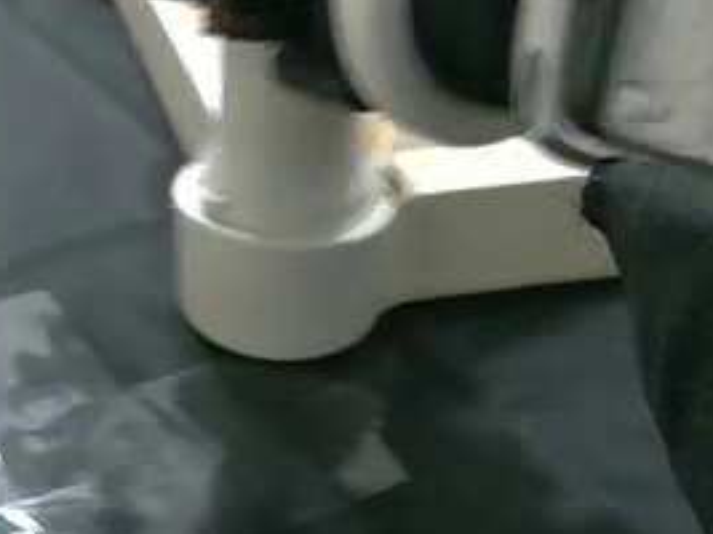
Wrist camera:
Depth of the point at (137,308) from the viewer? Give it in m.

0.302 metres

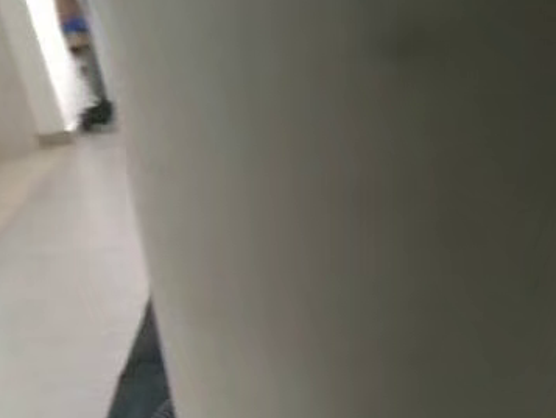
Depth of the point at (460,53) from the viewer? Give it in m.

0.037 metres

